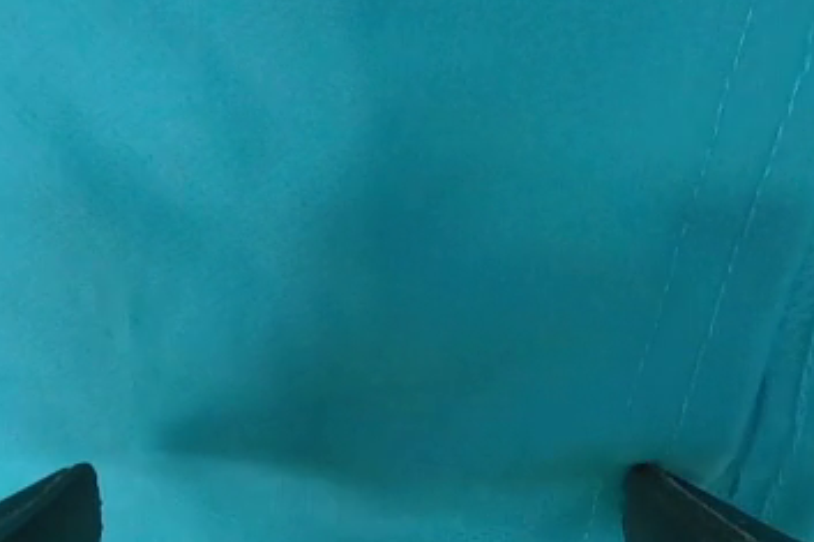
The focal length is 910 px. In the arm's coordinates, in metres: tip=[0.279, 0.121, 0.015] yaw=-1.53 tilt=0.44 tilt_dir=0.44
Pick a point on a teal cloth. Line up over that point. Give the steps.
Teal cloth: at (363, 181)
Where the gripper would land: (368, 466)
Gap right in the picture ≈ 0.000 m
Gap up in the picture ≈ 0.050 m
Picture right, in the arm's axes = (cos(yaw), sin(yaw)) = (cos(-1.53), sin(-1.53)) = (0.041, -0.999)
Picture up, in the arm's axes = (-sin(yaw), cos(yaw)) = (0.999, 0.041)
Move = gap right × picture right + gap up × picture up = 0.000 × (0.041, -0.999) + 0.050 × (0.999, 0.041) = (0.050, 0.002) m
New position = tip + move = (0.279, 0.121) + (0.050, 0.002) = (0.329, 0.123) m
Length of the move = √(0.050² + 0.002²) = 0.050 m
Lined up before moving (within 0.02 m)? 0.050 ≥ 0.02, so no
